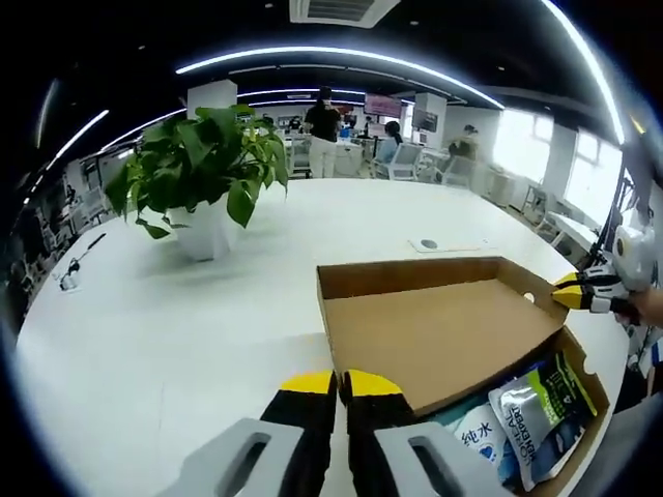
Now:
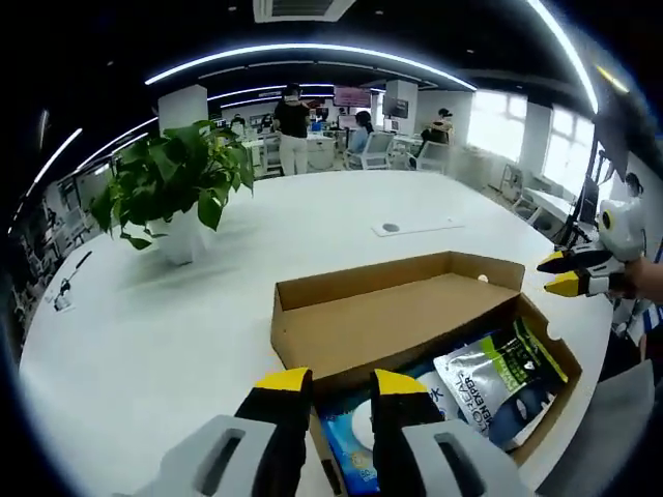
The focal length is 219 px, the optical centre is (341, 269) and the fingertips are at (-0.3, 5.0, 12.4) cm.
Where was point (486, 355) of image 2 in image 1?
[533, 389]
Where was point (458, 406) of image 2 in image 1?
[507, 440]
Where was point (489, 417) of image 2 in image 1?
[533, 452]
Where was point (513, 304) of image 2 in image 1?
[556, 337]
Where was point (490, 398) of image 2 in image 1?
[535, 432]
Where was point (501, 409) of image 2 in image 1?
[543, 443]
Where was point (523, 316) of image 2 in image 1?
[564, 349]
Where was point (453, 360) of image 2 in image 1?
[505, 394]
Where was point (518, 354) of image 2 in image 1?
[558, 388]
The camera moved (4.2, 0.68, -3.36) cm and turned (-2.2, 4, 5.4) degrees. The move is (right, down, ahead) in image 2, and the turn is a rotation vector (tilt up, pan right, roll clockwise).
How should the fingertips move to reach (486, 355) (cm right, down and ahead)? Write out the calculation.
Same point in image 1: (533, 389)
Lens distortion: too large to triangulate
Depth ≈ 18.2 cm
Right of the camera ≈ 15.4 cm
Down from the camera ≈ 9.2 cm
From the fingertips = (right, down, depth) - fingertips = (15.4, 9.2, 18.2) - (-0.3, 5.0, 12.4) = (15.7, 4.2, 5.8) cm
Would closing now pinch that exact spot? no
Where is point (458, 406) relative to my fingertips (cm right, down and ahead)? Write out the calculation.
Same point in image 1: (507, 440)
Lens distortion: too large to triangulate
Depth ≈ 15.8 cm
Right of the camera ≈ 11.3 cm
Down from the camera ≈ 13.2 cm
From the fingertips = (right, down, depth) - fingertips = (11.3, 13.2, 15.8) - (-0.3, 5.0, 12.4) = (11.6, 8.2, 3.4) cm
Would closing now pinch that exact spot? no
